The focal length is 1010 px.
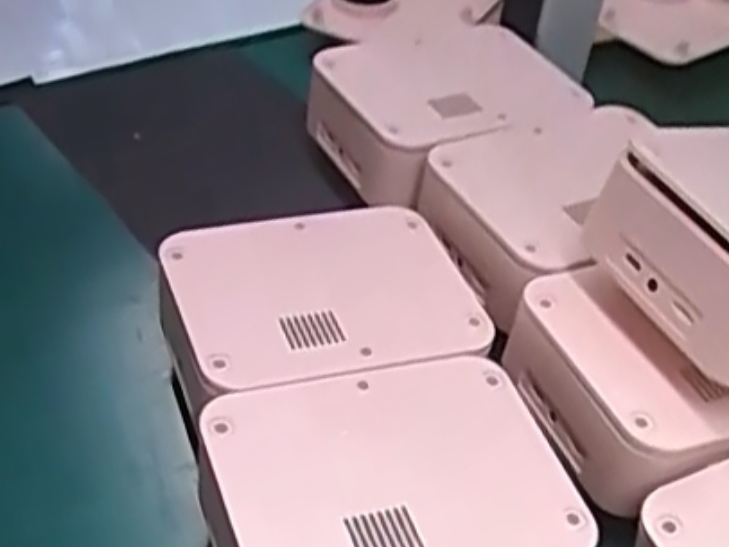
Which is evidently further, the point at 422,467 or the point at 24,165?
the point at 24,165

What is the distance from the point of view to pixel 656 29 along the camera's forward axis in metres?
0.66

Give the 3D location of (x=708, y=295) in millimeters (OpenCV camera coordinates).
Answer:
(121, 8, 366)

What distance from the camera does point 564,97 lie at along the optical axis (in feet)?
1.75

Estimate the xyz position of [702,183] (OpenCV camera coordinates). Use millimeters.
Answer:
(122, -32, 380)

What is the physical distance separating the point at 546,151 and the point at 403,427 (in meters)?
0.19

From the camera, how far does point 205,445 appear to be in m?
0.36

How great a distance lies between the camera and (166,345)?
18.10 inches

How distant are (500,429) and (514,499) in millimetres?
33

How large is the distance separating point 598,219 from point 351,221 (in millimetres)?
116

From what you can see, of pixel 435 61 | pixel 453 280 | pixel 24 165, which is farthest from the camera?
pixel 24 165

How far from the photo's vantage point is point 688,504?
0.36 m

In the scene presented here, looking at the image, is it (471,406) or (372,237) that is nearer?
(471,406)

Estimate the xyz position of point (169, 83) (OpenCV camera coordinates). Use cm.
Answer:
(-11.6, -11.2, 59.9)

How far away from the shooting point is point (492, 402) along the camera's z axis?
39.6 cm

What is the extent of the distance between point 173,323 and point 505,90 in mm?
214

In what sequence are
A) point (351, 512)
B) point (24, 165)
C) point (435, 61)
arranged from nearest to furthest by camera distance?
point (351, 512)
point (435, 61)
point (24, 165)

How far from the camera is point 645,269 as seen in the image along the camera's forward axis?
390mm

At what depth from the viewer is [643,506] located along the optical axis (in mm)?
366

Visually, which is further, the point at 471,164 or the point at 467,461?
the point at 471,164

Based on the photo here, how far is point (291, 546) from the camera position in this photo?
1.073 feet

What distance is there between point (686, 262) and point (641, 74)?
0.30 metres

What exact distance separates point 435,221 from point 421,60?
0.10 metres
